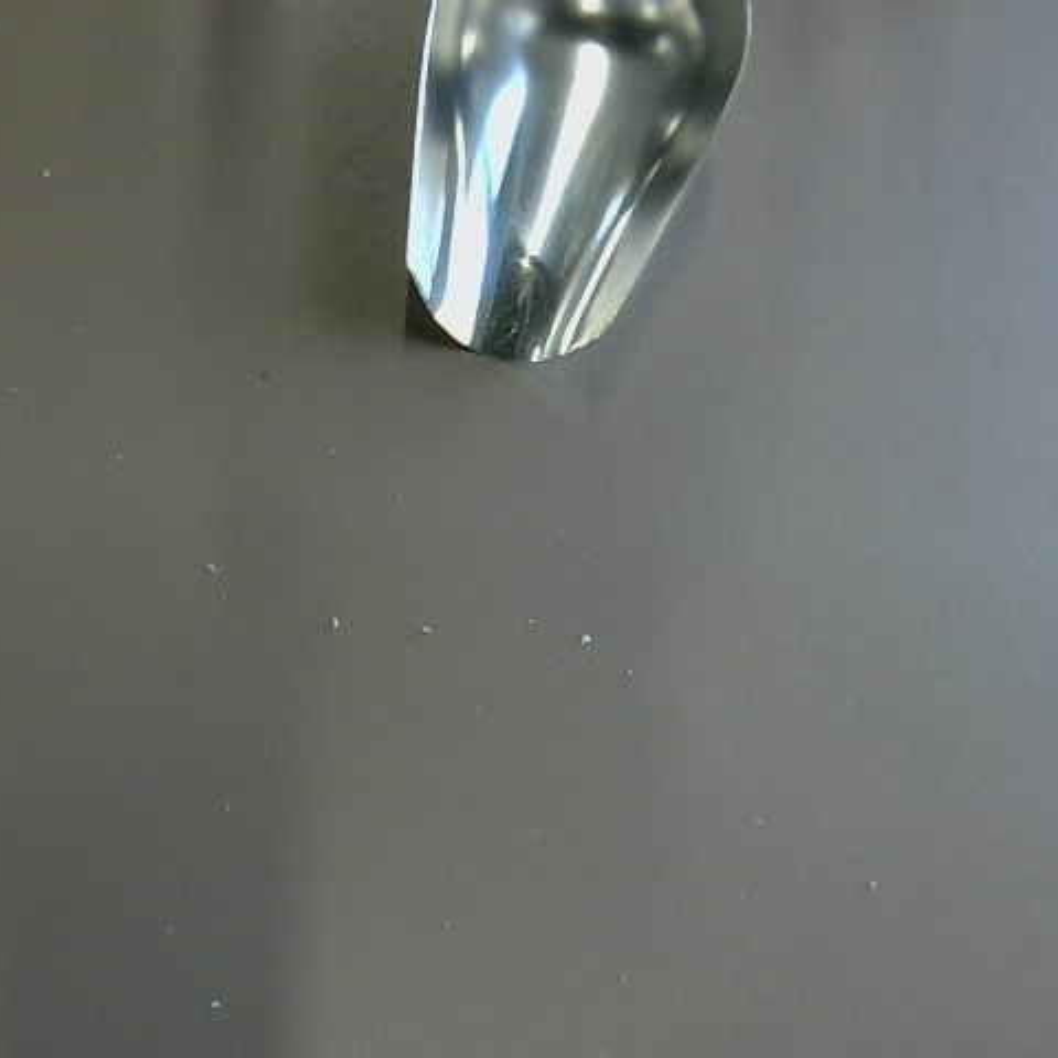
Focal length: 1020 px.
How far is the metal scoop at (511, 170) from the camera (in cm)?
32.4
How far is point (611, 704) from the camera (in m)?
0.331
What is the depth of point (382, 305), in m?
0.339
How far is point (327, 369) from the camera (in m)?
0.335
